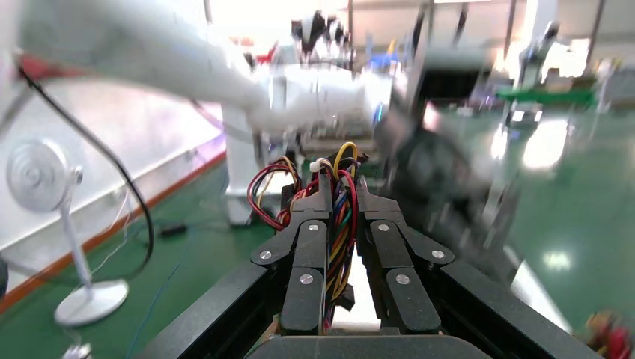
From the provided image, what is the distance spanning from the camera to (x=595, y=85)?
16.031ft

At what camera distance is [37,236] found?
1818 mm

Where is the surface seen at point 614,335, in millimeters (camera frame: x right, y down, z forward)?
(297, 154, 327)

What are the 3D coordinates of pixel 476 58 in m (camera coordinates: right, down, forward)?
(0.123, -0.098, 0.255)

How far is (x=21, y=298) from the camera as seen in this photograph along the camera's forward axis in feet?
5.913

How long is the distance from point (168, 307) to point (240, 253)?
0.578m

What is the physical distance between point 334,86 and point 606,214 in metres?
3.165

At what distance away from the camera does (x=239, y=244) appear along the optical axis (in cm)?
234.4

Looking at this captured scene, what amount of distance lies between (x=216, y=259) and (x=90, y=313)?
0.735 metres

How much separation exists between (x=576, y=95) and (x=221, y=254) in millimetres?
5708

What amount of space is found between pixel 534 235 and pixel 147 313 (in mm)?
2600

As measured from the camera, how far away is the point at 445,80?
26.6 centimetres

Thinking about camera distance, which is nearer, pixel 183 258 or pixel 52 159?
pixel 52 159

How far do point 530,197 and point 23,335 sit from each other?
3693 millimetres

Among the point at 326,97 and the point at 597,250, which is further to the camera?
the point at 597,250

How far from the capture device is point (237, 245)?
2332mm

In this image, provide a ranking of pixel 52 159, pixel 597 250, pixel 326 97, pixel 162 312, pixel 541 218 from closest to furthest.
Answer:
pixel 326 97, pixel 52 159, pixel 162 312, pixel 597 250, pixel 541 218

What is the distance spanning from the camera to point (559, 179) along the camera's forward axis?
331.8 centimetres

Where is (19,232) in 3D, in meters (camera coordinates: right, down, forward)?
(-1.607, 0.268, 1.730)

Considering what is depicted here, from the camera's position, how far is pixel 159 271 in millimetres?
2070

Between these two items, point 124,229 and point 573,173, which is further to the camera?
point 573,173

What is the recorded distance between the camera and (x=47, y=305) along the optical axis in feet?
5.801

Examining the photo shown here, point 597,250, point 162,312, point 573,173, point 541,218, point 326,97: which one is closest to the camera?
point 326,97
